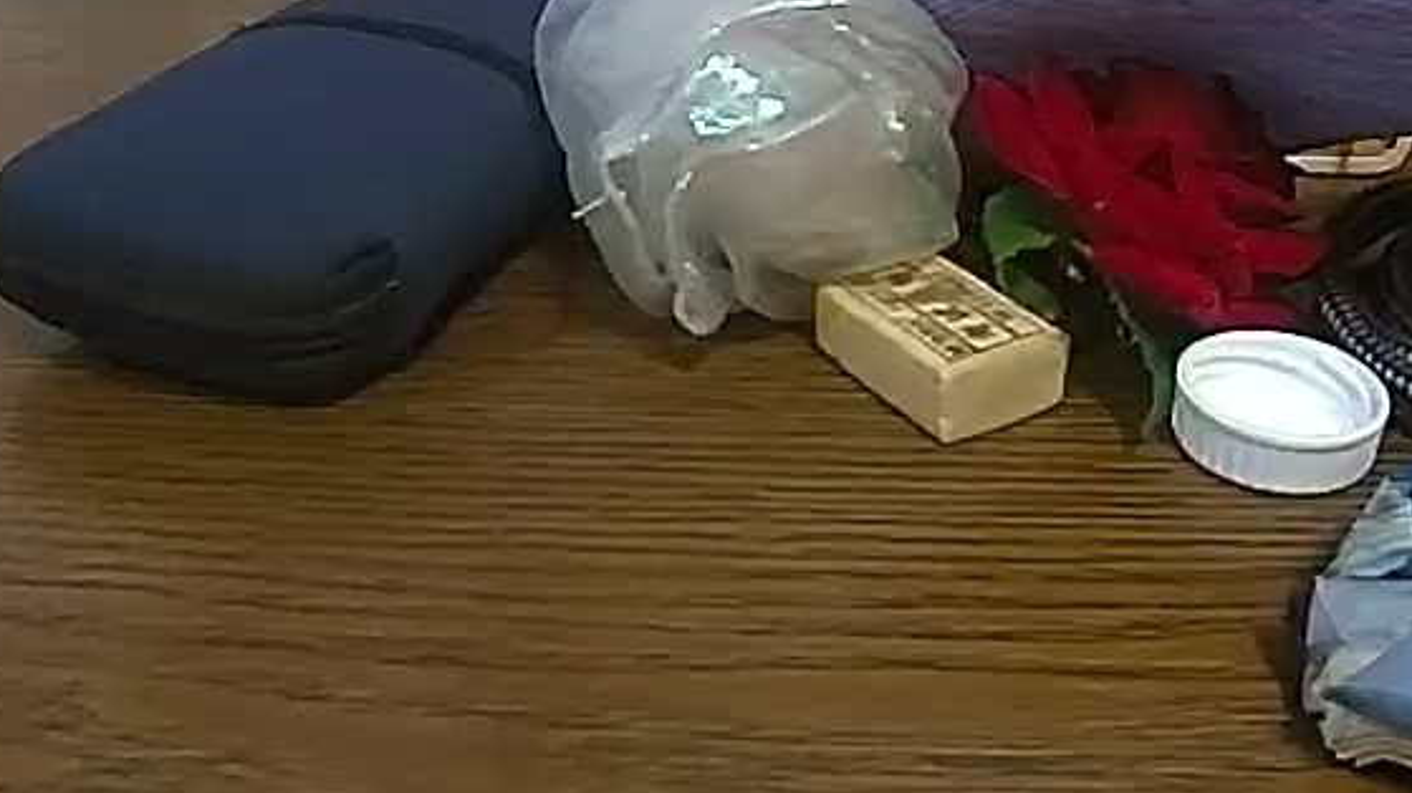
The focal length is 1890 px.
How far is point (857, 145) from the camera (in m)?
0.254
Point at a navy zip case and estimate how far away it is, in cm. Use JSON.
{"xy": [251, 205], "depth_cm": 24.6}
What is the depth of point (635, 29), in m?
0.253
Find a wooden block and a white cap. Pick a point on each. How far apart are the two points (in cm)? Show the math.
Wooden block: pixel (943, 344), depth ≈ 25.5 cm
White cap: pixel (1279, 407), depth ≈ 25.1 cm
Gap across the image ≈ 4.6 cm
Depth gap = 25.5 - 25.1 = 0.4 cm
Total distance = sqrt(gap across the image^2 + depth gap^2) = sqrt(4.6^2 + 0.4^2) = 4.6 cm
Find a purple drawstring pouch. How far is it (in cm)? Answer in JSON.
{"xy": [1261, 3], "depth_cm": 23.9}
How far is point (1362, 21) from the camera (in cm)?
23.6
